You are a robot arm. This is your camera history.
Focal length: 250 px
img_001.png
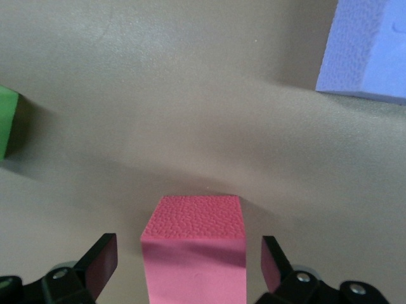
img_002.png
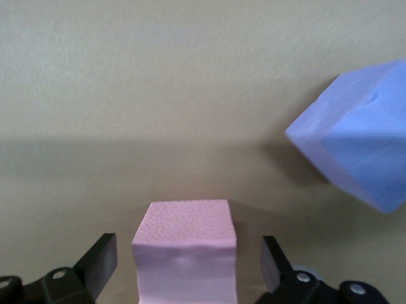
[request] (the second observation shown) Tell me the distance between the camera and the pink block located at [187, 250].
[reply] Around 13.4 cm
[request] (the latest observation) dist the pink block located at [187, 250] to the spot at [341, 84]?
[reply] Around 14.4 cm
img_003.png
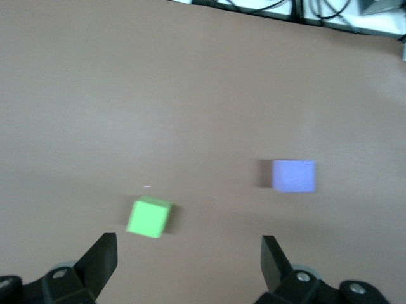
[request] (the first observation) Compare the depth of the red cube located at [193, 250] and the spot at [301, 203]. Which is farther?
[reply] The spot at [301, 203]
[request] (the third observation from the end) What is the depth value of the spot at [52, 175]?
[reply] Around 19.9 cm
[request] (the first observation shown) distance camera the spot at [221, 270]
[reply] Around 14.1 cm
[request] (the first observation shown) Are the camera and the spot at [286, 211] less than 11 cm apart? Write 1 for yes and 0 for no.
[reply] 0
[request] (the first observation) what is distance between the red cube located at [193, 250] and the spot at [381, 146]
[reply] Around 15.0 cm
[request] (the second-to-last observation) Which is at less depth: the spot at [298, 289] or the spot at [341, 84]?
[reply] The spot at [298, 289]
